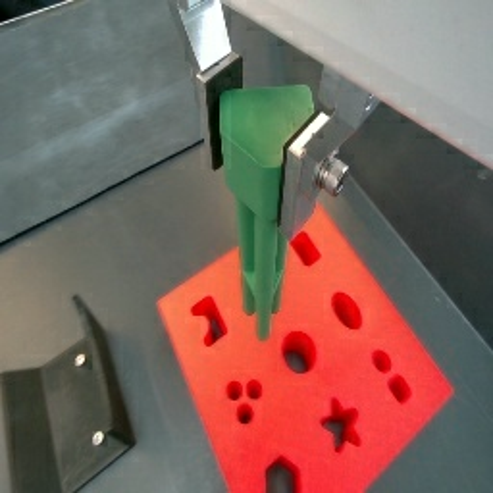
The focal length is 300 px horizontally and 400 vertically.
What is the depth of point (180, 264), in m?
0.423
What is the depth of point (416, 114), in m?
0.066
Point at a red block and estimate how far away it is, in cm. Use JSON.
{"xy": [361, 370], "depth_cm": 31.0}
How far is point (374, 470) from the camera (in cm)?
27.2
